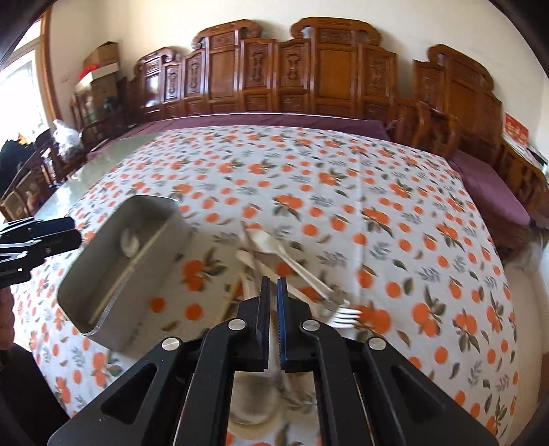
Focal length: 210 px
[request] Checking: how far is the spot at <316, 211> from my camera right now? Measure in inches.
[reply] 12.1 inches.
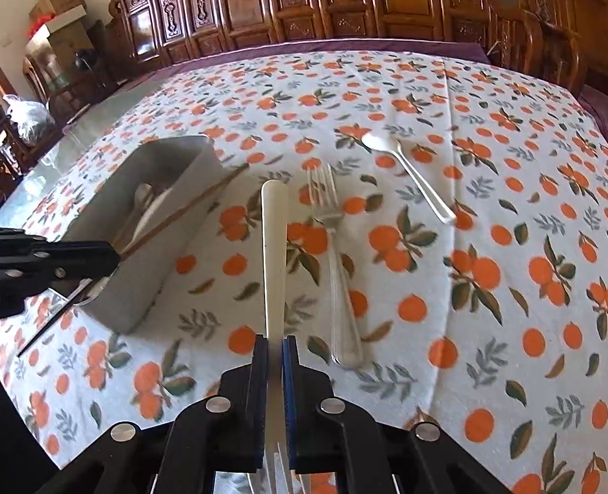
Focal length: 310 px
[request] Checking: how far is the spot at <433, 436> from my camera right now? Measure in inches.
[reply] 2.5 inches.
